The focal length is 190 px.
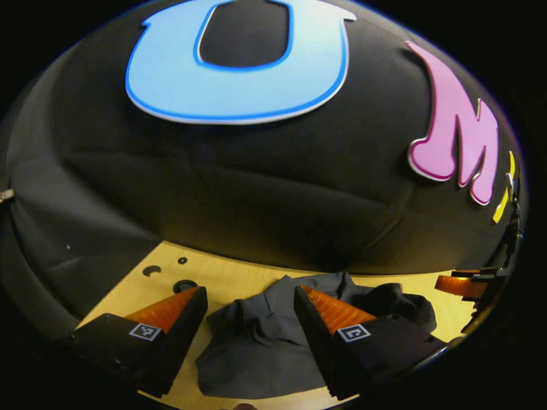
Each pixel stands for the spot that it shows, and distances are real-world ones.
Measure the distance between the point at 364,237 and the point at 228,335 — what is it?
30.1 cm

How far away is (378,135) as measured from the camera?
18.3 cm

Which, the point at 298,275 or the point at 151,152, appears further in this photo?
the point at 298,275

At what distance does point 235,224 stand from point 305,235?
11.8 centimetres

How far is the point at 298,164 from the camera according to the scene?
0.710 feet

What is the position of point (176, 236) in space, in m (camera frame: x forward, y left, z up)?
(0.355, 0.211, -0.078)

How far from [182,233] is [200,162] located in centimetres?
20.1

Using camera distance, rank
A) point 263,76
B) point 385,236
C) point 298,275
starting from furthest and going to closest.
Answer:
1. point 298,275
2. point 385,236
3. point 263,76

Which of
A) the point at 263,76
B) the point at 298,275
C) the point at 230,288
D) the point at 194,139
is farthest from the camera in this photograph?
the point at 298,275

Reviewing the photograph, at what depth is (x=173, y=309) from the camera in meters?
0.088

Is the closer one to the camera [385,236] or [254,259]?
[385,236]

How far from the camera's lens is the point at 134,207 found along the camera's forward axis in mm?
300

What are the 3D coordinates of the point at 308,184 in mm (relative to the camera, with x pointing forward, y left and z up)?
(233, -46, 30)

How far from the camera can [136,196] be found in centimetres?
27.6

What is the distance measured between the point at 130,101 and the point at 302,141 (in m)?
0.256

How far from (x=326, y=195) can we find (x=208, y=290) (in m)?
0.307

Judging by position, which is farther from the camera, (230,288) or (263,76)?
(230,288)

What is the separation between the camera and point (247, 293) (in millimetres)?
333

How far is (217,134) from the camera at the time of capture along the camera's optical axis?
0.647 feet

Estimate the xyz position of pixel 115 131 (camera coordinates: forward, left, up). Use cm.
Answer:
(18.9, 25.2, 14.2)

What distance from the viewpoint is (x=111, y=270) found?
351 mm

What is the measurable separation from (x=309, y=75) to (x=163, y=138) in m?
0.207

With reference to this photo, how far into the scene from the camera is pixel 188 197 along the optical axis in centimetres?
26.5
